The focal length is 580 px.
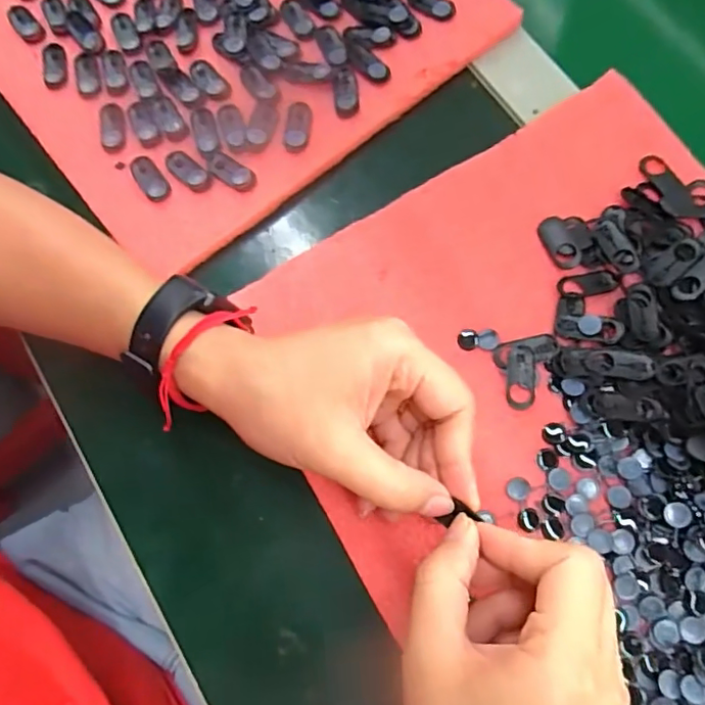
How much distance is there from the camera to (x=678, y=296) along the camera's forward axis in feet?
0.918

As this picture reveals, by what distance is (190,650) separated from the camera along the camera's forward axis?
271 millimetres

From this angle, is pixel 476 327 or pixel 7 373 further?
pixel 7 373

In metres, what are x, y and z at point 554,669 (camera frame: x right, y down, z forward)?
(0.064, 0.100, 0.174)

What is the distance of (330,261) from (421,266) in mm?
49

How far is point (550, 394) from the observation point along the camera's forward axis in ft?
0.919

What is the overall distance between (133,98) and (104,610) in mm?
342

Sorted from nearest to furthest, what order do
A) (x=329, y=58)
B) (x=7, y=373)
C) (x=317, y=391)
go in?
(x=317, y=391) < (x=329, y=58) < (x=7, y=373)

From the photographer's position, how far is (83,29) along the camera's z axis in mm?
380

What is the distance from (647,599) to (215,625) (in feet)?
0.653

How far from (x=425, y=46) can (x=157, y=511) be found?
0.301 meters

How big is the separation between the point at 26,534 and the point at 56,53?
0.343m

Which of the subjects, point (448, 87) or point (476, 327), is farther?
point (448, 87)

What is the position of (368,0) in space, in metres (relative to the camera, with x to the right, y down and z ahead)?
(0.010, -0.209, 0.364)

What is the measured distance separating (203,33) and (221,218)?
12.6 centimetres

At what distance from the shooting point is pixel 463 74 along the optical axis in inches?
14.11

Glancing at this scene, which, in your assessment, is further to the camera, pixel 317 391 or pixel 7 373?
pixel 7 373

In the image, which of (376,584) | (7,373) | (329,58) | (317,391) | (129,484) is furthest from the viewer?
(7,373)

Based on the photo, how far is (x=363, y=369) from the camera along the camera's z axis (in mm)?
227

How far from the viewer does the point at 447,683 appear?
0.188 m

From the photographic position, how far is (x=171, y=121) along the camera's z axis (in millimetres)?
355

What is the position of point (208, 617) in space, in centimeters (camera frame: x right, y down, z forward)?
(-6.9, 12.7, 27.5)

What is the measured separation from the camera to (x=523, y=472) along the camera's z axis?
0.269 metres
